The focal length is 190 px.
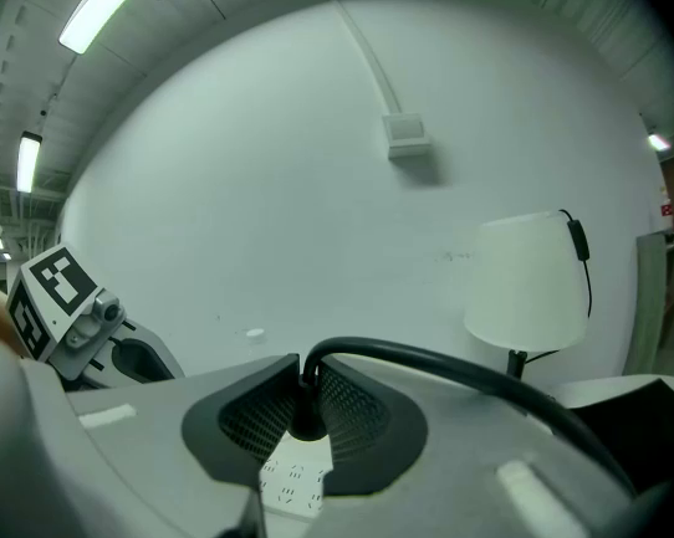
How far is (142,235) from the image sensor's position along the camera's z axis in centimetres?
47.9

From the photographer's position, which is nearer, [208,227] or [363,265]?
[363,265]

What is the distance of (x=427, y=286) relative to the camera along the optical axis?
0.369m

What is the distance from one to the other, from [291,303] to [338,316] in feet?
0.356

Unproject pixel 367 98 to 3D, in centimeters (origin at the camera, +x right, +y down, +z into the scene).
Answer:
(8.8, -41.4, 36.6)

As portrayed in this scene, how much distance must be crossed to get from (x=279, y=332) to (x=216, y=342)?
0.207m

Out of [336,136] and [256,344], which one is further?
[336,136]

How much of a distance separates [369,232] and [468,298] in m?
0.247

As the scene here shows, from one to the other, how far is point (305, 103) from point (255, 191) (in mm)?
272

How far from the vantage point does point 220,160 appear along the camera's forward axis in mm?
421

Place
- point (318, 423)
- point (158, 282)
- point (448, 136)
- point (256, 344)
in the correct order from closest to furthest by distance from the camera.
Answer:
point (318, 423)
point (256, 344)
point (448, 136)
point (158, 282)

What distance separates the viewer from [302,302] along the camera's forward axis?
0.404m

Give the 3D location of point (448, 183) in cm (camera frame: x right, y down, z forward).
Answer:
(23.9, -17.7, 35.5)

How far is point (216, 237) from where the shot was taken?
0.430m

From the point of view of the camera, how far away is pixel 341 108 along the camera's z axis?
14.77 inches

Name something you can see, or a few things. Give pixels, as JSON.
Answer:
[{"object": "thick black cable", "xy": [464, 375]}]

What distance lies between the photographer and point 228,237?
0.425m

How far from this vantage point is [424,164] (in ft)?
1.179
